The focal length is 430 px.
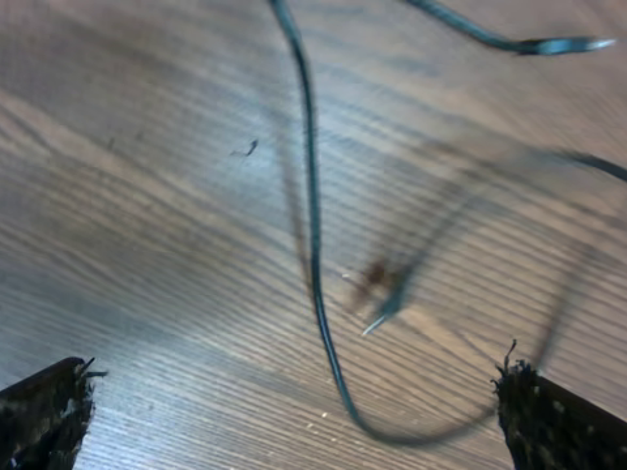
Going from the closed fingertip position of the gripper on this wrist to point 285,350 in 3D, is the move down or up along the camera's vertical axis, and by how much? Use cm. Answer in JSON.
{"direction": "down", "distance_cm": 3.1}

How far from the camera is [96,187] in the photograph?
19.4 cm

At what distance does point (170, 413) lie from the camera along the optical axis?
8.90 inches

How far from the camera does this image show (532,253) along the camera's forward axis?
277 millimetres

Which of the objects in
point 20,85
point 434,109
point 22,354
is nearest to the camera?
point 20,85

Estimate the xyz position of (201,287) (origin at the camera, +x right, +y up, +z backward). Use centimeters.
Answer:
(-5.8, -2.7, -21.8)

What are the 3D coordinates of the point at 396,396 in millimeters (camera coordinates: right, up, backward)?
(52, -102, -268)

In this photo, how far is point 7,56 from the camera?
0.174 m

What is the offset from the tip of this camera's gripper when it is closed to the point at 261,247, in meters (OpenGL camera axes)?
(-0.024, 0.027, -0.128)

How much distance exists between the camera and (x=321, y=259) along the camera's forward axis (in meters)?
0.234

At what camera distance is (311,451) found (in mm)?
258

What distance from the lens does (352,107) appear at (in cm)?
22.2

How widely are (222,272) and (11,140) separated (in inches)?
4.38

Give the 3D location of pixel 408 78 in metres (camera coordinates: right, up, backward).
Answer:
(0.051, 0.084, -0.228)

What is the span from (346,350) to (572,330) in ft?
0.561

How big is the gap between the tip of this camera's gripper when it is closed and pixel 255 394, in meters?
0.157

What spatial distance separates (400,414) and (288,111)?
19.9 cm

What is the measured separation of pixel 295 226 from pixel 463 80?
124mm

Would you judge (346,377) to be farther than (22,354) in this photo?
Yes

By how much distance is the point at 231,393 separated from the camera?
0.234 meters

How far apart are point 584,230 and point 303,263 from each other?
0.195 metres

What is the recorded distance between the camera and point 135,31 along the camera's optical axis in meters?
0.186

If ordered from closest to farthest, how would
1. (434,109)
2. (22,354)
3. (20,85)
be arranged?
(20,85), (22,354), (434,109)

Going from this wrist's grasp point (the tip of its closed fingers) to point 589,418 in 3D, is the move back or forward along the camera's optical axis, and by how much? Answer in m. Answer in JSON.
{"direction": "back", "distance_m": 0.025}

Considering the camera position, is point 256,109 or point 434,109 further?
point 434,109

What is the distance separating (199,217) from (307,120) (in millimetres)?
73
